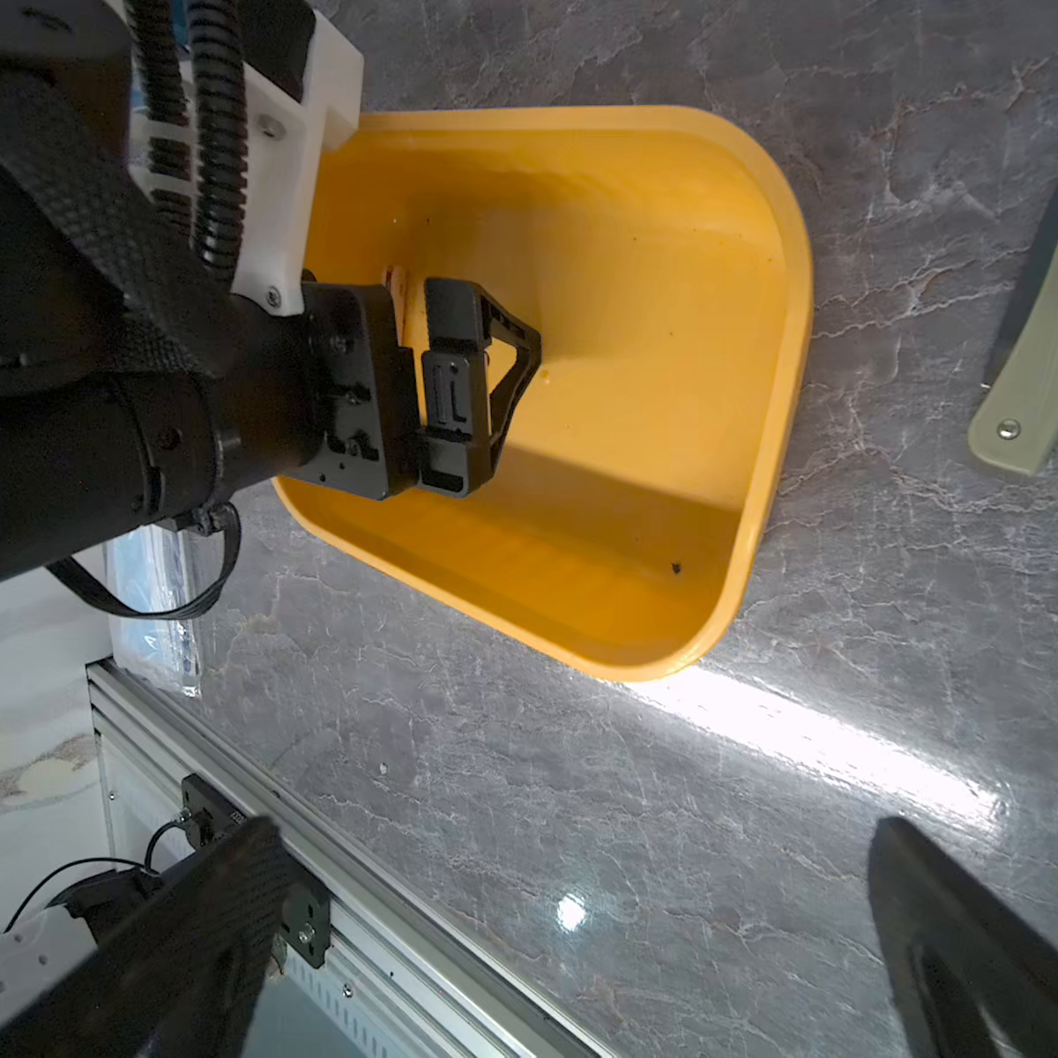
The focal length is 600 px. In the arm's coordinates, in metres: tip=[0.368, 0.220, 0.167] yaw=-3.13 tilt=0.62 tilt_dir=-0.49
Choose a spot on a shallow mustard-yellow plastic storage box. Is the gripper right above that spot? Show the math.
Shallow mustard-yellow plastic storage box: pixel (619, 218)
Going straight down, the gripper lands at: (793, 588)
Gap right in the picture ≈ -0.073 m
Gap up in the picture ≈ 0.132 m
Picture right, in the arm's axes = (cos(yaw), sin(yaw)) = (cos(-3.13), sin(-3.13)) = (-1.000, -0.012)
Picture up, in the arm's axes = (-sin(yaw), cos(yaw)) = (0.012, -1.000)
Move = gap right × picture right + gap up × picture up = -0.073 × (-1.000, -0.012) + 0.132 × (0.012, -1.000) = (0.075, -0.131) m
Target = tip + move = (0.368, 0.220) + (0.075, -0.131) = (0.443, 0.089) m
Length of the move = √(0.075² + (-0.131)²) = 0.151 m
Lined up (within 0.02 m)? 0.151 ≥ 0.02, so no
